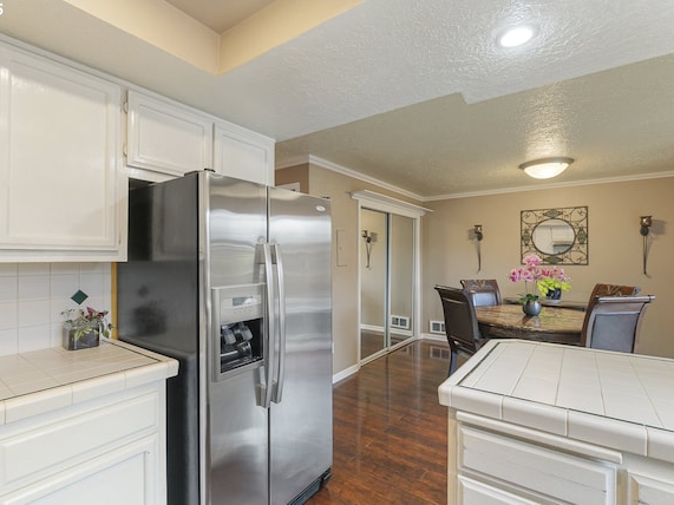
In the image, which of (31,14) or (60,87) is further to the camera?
(60,87)

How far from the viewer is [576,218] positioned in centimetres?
460

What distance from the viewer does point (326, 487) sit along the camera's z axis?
2009 mm

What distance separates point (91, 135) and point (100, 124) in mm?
67

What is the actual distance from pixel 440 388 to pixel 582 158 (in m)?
3.63

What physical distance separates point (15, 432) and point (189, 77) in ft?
4.84

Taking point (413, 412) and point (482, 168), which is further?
point (482, 168)

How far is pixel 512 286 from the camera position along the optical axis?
16.2 ft

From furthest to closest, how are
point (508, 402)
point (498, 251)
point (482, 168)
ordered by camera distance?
point (498, 251) → point (482, 168) → point (508, 402)

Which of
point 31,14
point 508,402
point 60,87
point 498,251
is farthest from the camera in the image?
point 498,251

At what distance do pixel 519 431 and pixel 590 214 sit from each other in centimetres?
469

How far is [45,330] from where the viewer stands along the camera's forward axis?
5.11 ft

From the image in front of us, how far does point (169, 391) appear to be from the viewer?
147 centimetres

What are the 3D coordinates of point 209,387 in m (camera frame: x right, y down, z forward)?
(-0.52, 0.55, 1.36)

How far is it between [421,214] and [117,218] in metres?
4.67

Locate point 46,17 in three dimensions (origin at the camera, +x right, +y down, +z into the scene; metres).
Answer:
(-1.00, -0.81, 1.13)

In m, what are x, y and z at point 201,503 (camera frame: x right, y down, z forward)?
(-0.56, 1.03, 1.38)

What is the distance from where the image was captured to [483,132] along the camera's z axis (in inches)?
110

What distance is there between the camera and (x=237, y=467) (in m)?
1.47

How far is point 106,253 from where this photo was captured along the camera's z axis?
4.93 feet

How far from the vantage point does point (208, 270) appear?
53.1 inches

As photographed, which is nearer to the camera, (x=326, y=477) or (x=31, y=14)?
(x=31, y=14)

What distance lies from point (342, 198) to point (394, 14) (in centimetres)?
271
